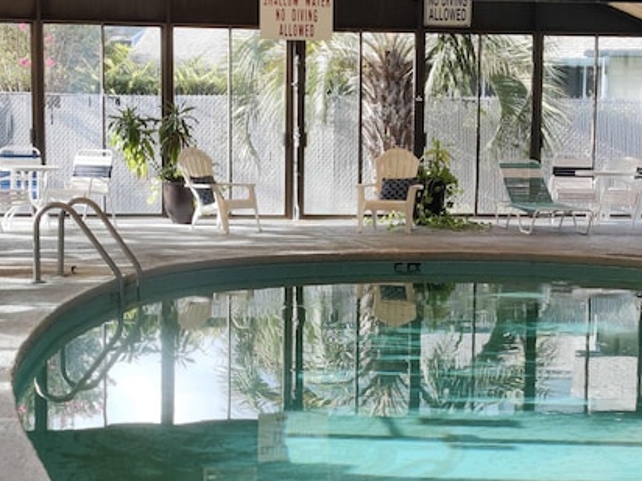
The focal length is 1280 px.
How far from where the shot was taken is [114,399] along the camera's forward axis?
6735mm

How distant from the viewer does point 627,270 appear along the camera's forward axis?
1145 cm

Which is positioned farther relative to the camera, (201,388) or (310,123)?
(310,123)

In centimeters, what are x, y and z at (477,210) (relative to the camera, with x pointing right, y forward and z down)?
(198, 1618, -37)

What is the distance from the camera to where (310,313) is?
9.70m

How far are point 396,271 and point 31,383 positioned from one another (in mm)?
5485

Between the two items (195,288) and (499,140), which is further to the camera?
(499,140)

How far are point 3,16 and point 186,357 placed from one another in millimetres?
8186

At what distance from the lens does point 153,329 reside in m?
8.78

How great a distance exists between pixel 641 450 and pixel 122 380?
291 centimetres

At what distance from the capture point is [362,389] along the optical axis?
23.3ft

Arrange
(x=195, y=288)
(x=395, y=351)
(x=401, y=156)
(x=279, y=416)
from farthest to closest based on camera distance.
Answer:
1. (x=401, y=156)
2. (x=195, y=288)
3. (x=395, y=351)
4. (x=279, y=416)

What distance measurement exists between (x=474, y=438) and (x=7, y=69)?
10303 mm

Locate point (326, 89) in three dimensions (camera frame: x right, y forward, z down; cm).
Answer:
(7, 1556, -184)

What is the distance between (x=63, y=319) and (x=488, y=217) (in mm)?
8830

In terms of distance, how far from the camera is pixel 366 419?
21.1 feet

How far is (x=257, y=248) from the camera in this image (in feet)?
38.9

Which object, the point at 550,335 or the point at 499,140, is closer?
the point at 550,335

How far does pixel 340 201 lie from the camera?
15.8 metres

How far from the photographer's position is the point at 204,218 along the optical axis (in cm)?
1549

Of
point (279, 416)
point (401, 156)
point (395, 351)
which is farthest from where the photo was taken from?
point (401, 156)

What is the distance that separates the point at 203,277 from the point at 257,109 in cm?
494

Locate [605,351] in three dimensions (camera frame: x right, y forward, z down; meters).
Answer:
(1.86, 8.35, 0.72)
